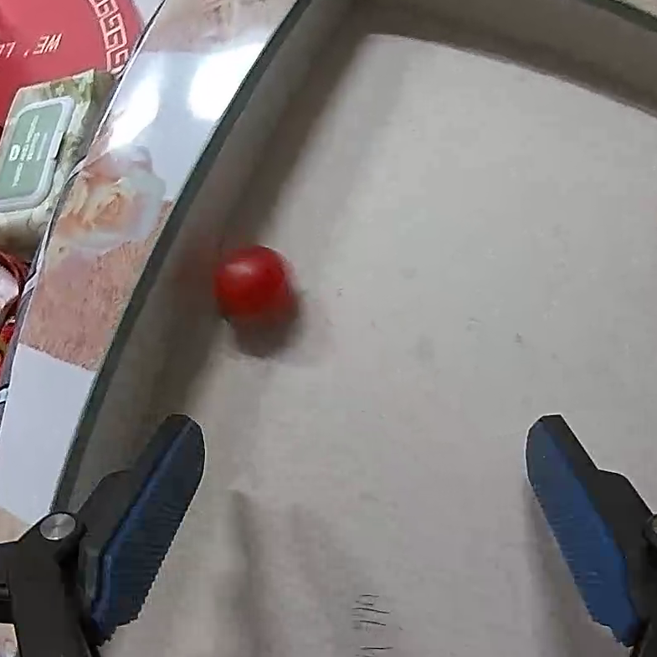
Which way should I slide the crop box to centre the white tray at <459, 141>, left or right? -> Right.
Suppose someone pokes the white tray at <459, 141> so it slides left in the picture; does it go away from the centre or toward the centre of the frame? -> Toward the centre.
